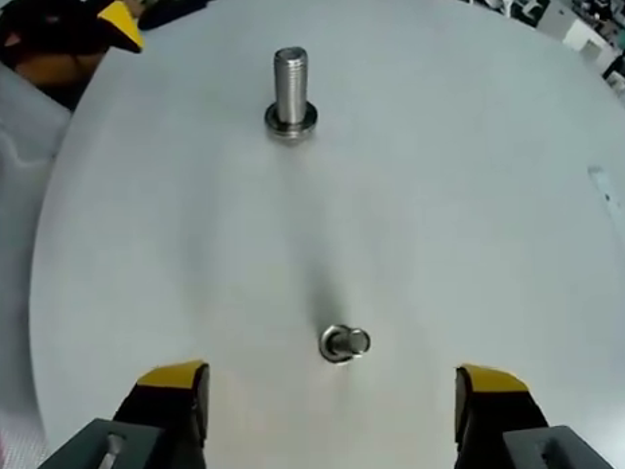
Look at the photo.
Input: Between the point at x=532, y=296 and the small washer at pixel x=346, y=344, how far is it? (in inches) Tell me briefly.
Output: Estimated: 5.6 inches.
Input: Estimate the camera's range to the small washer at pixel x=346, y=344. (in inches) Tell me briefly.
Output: I'd estimate 4.9 inches.
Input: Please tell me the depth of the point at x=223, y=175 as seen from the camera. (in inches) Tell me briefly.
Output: Maybe 7.1 inches.
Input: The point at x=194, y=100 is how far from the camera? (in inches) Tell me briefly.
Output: Estimated at 8.3 inches.
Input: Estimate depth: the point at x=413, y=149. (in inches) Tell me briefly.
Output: 7.6 inches from the camera.
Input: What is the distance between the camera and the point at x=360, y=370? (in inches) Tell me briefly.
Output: Somewhere near 5.3 inches.
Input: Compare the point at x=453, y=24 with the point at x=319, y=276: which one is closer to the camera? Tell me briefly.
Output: The point at x=319, y=276, by the look of it.
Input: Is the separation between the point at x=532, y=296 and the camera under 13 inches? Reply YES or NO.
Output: YES.
